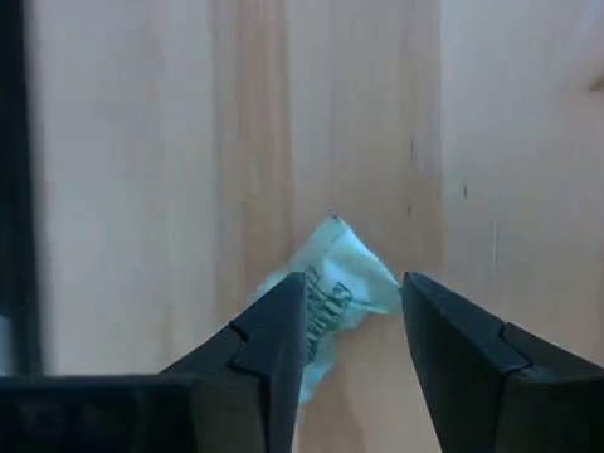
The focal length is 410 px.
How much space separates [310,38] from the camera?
4.81 inches

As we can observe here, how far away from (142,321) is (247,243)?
0.158ft

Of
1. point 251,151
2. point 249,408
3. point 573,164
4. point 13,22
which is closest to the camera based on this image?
point 249,408

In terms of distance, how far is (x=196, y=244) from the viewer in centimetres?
13.7

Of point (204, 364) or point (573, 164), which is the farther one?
point (573, 164)

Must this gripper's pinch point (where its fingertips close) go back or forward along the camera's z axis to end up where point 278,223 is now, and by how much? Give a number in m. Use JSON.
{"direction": "forward", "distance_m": 0.020}

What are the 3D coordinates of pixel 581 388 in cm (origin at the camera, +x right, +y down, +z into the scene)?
(3.2, 1.9, 4.5)

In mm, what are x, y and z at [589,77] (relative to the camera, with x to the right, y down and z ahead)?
(74, -39, 101)

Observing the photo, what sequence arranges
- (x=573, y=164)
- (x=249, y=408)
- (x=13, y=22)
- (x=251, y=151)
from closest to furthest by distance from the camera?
1. (x=249, y=408)
2. (x=573, y=164)
3. (x=251, y=151)
4. (x=13, y=22)

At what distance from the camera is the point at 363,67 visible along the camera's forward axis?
0.118 metres

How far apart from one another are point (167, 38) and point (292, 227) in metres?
0.075

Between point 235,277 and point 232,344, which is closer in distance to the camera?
point 232,344

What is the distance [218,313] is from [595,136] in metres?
0.121

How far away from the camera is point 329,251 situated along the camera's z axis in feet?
0.385

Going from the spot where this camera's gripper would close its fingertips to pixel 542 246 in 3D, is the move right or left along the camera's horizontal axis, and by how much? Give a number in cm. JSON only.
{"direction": "right", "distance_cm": 4.8}

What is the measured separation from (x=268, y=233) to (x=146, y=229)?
0.044 meters

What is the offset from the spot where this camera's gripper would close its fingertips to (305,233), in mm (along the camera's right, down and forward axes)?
(-16, -16, 17)

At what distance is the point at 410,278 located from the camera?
4.15 inches

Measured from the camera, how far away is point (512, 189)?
0.354 ft

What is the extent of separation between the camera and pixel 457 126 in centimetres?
11.1

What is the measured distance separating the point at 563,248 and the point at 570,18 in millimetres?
60

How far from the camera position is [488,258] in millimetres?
110

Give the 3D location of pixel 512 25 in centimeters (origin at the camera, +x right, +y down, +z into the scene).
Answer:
(5.6, -5.4, 10.6)

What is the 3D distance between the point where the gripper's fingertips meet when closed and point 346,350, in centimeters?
2.3

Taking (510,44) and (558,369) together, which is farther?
(510,44)

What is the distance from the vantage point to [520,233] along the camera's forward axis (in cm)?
10.8

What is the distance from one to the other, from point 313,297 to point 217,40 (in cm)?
8.6
